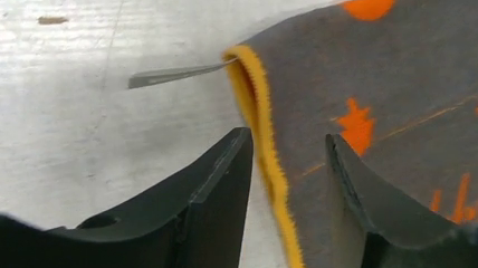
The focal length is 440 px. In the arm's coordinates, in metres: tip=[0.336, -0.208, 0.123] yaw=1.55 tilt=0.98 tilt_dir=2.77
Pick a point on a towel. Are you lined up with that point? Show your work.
Towel: pixel (431, 72)
Spot straight below the gripper: (208, 122)
Error right in the image ≈ 0.152 m
Error up in the image ≈ 0.032 m
Image right, in the arm's axes = (cos(yaw), sin(yaw)) = (cos(1.55), sin(1.55)) = (0.021, 1.000)
Image up, in the arm's axes = (-sin(yaw), cos(yaw)) = (-1.000, 0.021)
Move = error right × image right + error up × image up = 0.152 × (0.021, 1.000) + 0.032 × (-1.000, 0.021) = (-0.029, 0.153) m
New position = tip + move = (0.336, -0.208) + (-0.029, 0.153) = (0.307, -0.055) m
Distance to move = √((-0.029)² + 0.153²) = 0.156 m
Lined up (within 0.02 m)? 0.156 ≥ 0.02, so no
